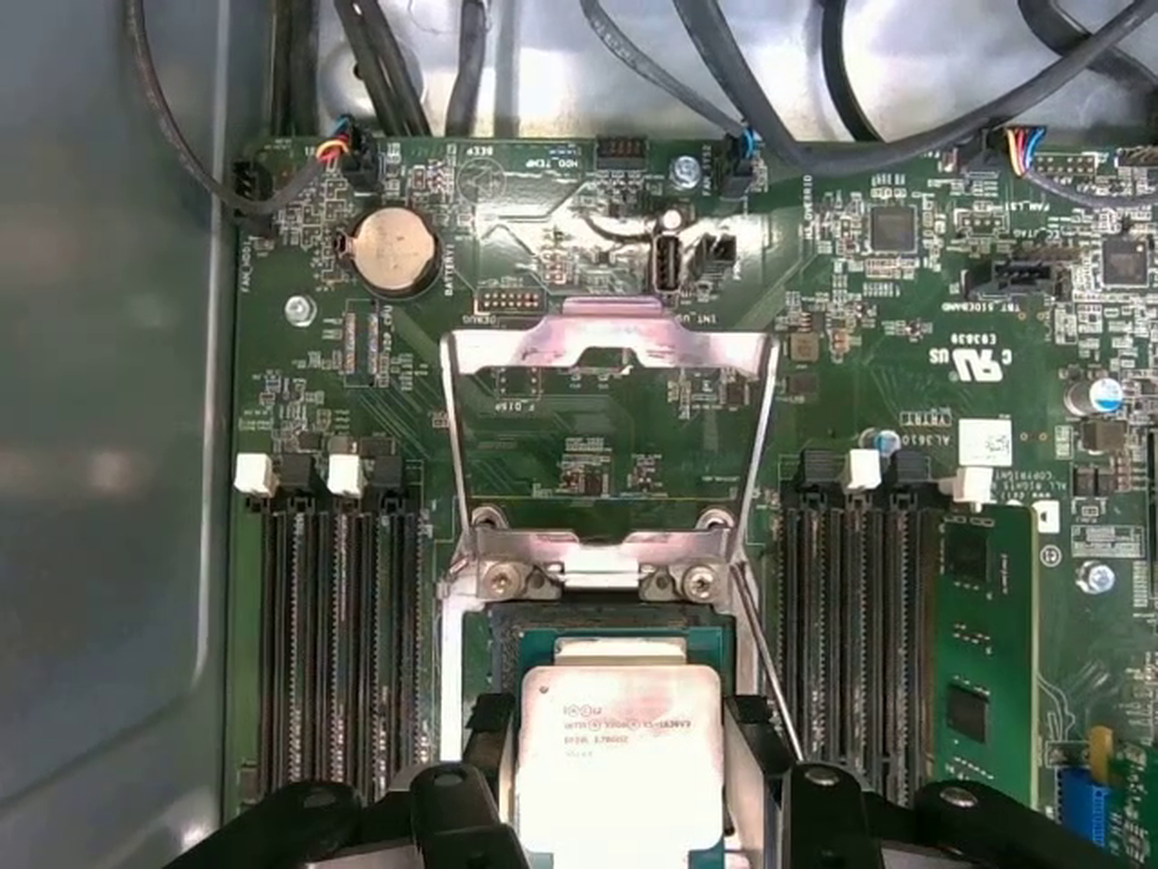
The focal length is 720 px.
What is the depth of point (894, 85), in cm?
19.2
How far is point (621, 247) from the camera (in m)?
0.18
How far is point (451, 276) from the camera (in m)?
0.18
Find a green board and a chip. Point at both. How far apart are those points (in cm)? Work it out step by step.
Green board: at (858, 270), depth: about 17.7 cm
Chip: at (891, 221), depth: about 17.6 cm
Gap in the image plane: about 1.5 cm
Depth gap = 17.7 - 17.6 = 0.1 cm
Total distance = sqrt(gap in the image plane^2 + depth gap^2) = sqrt(1.5^2 + 0.1^2) = 1.5 cm
